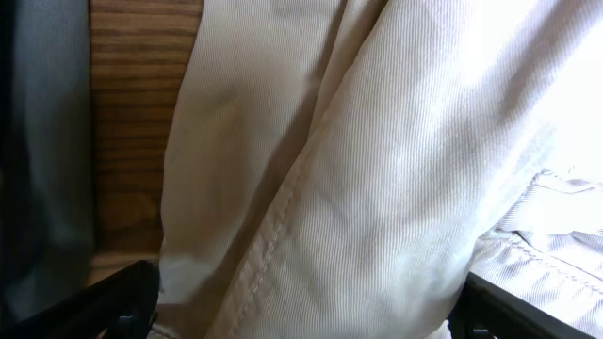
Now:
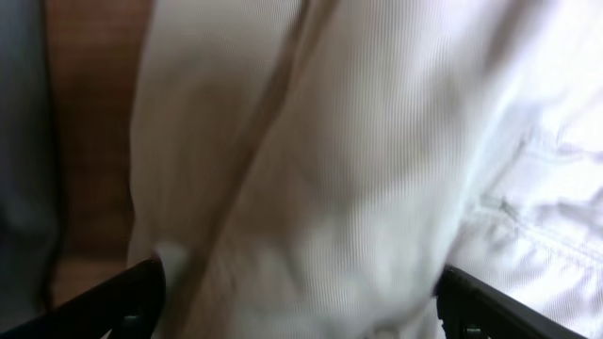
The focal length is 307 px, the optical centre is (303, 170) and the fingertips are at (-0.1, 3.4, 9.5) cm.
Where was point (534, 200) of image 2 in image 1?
[546, 227]
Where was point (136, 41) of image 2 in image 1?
[170, 73]
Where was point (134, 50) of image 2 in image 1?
[169, 81]
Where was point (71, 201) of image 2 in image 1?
[105, 219]
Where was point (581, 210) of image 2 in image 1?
[595, 243]
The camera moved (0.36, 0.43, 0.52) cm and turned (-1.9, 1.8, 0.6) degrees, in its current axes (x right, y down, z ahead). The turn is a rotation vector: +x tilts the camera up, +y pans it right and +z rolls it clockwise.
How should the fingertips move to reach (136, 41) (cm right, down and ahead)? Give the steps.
In image 1: (170, 73)
Lens distortion: small
With the camera's turn undone = (170, 73) rotated by (1.9, -1.8, -0.6) degrees = (156, 62)
Shift in y = 62 - 41 = 21 px
Pixels from centre = 62 - 170 = -108 px
Depth = (focal length · move down - pixels from centre · move ahead) / shift = (307 · 0.43 - (-108) · 0.52) / 21 = (132.01 - (-56.16)) / 21 = 188.17 / 21 = 9.0 cm
Right of the camera = (x - centre x) · depth / focal length = (136 - 303) · 9.0 / 307 = -4.9 cm
Down from the camera = (y - centre y) · depth / focal length = (41 - 170) · 9.0 / 307 = -3.8 cm
Offset = (right, down, depth) - fingertips = (-4.9, -3.8, 9.0) - (-0.1, 3.4, 9.5) = (-4.8, -7.2, -0.5) cm
Between the fingers? no
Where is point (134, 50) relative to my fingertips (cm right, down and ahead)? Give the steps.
In image 1: (169, 81)
Lens distortion: small
With the camera's turn undone = (169, 81) rotated by (1.9, -1.8, -0.6) degrees = (155, 70)
Shift in x = 155 - 134 = 21 px
Pixels from centre = 155 - 303 = -148 px
Depth = (focal length · move right - pixels from centre · move ahead) / shift = (307 · 0.36 - (-148) · 0.52) / 21 = (110.52 - (-76.96)) / 21 = 187.48 / 21 = 8.9 cm
Right of the camera = (x - centre x) · depth / focal length = (134 - 303) · 8.9 / 307 = -4.9 cm
Down from the camera = (y - centre y) · depth / focal length = (50 - 170) · 8.9 / 307 = -3.5 cm
Offset = (right, down, depth) - fingertips = (-4.9, -3.5, 8.9) - (-0.1, 3.4, 9.5) = (-4.8, -6.9, -0.6) cm
Between the fingers? no
